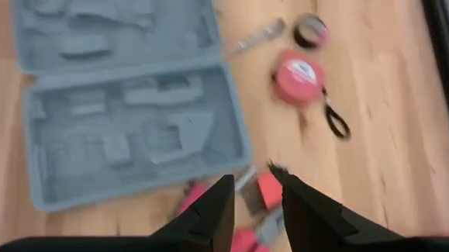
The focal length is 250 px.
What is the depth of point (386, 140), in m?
0.32
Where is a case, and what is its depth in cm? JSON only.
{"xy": [134, 124], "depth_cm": 25.6}
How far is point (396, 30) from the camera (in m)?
0.37
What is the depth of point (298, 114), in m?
0.30
